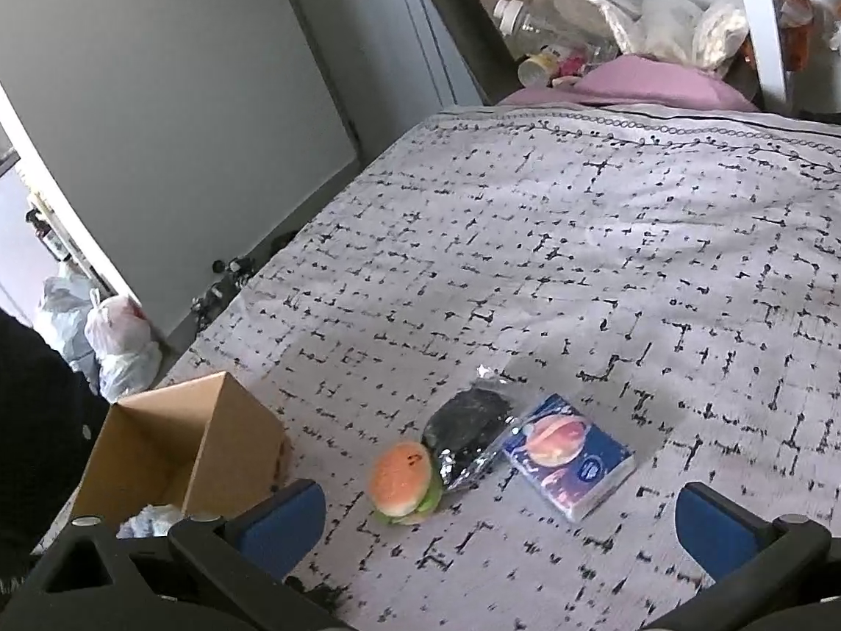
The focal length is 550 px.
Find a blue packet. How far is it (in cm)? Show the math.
Pixel: (562, 452)
Endpoints: (536, 488), (597, 427)
Apparent size = √((597 - 536)² + (488 - 427)²) = 86 px
Actual size ≈ 5.2 cm
Distance from the camera = focal length · actual size / apparent size = 550 · 5.2 / 86 = 33.3 cm
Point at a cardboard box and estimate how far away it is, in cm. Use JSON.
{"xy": [190, 426], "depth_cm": 42.6}
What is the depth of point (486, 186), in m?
0.62
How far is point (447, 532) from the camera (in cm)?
33.9
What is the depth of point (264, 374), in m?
0.52
